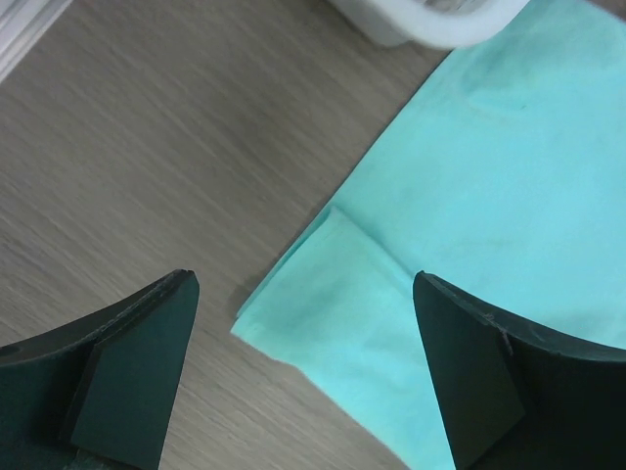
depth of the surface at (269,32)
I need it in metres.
Roughly 0.262 m.
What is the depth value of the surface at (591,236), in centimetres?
The surface at (591,236) sits about 29.2 cm away.
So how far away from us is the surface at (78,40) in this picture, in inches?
About 9.8 in from the camera.
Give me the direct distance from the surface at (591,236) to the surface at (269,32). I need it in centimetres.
I'd say 28.2 cm.
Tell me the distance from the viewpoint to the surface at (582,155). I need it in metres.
The depth is 0.288 m.
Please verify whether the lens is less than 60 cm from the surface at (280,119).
Yes
